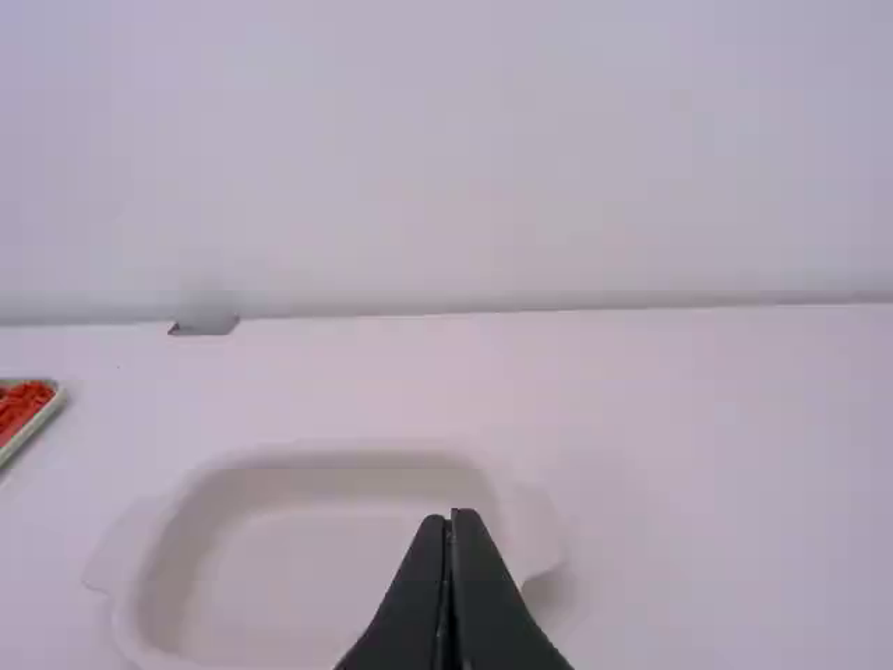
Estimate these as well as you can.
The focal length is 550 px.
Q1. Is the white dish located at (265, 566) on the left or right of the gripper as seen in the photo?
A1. left

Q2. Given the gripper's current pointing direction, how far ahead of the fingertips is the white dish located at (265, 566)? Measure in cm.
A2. approx. 15.7 cm

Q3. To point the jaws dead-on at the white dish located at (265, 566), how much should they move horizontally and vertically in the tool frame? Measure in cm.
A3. left 10.7 cm; down 18.2 cm

